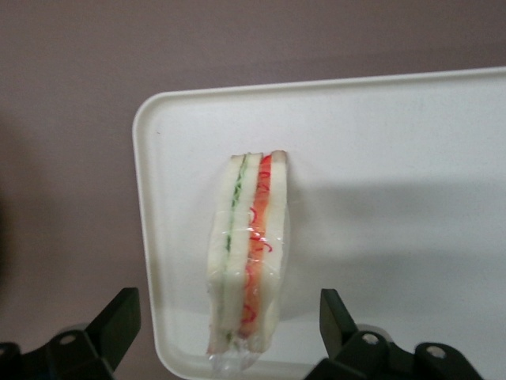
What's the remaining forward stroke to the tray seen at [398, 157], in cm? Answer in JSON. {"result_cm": 8.7}
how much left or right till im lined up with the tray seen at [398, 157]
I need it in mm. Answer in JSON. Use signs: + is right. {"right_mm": 124}
